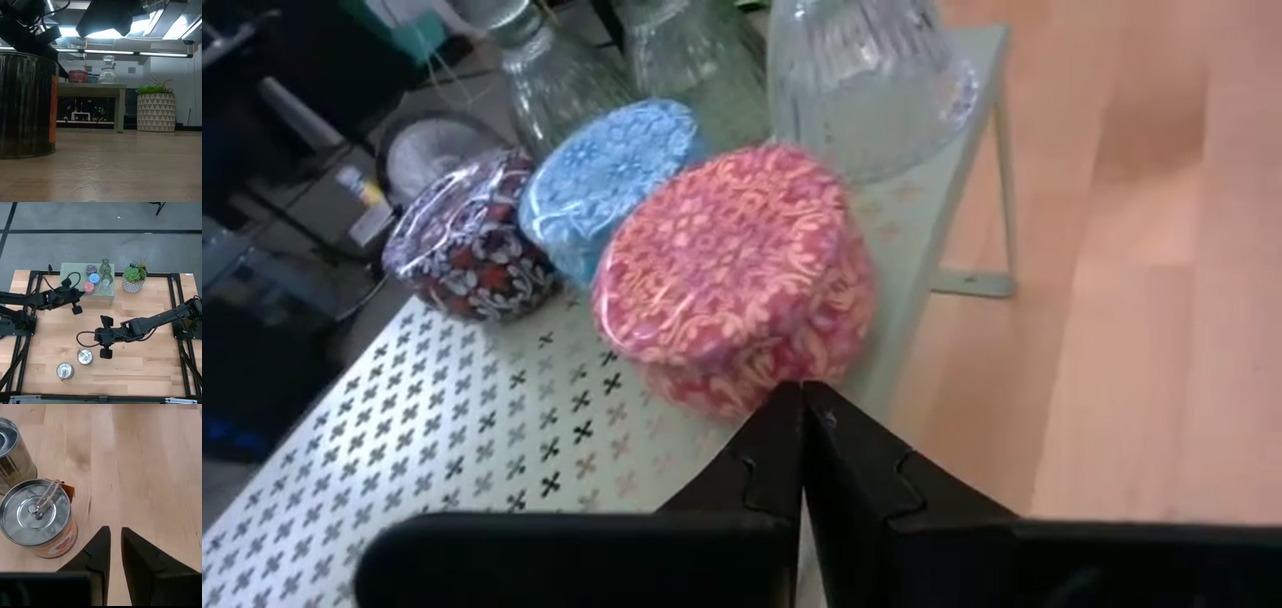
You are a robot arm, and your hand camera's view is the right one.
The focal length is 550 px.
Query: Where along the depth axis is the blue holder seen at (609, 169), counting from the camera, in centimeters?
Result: Roughly 16.1 centimeters.
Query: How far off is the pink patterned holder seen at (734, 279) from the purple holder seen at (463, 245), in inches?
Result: 4.3 inches or so.
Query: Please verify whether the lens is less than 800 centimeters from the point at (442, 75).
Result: Yes.
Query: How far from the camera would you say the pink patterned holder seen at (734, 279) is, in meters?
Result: 0.108 meters, roughly.
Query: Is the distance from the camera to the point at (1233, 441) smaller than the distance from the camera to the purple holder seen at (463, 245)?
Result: No.
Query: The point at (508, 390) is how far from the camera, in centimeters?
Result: The point at (508, 390) sits about 18.2 centimeters away.
